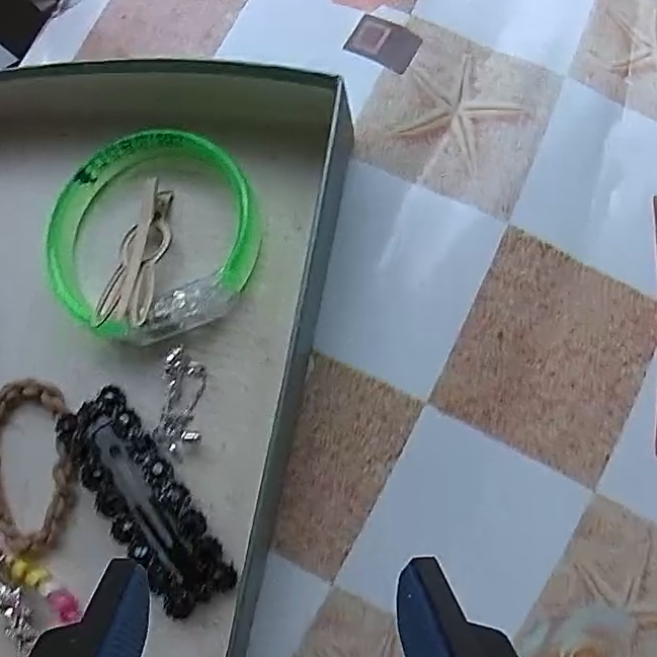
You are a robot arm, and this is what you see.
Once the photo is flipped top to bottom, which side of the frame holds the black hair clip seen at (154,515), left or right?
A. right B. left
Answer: B
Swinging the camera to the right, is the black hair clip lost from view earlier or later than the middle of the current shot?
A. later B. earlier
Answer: B
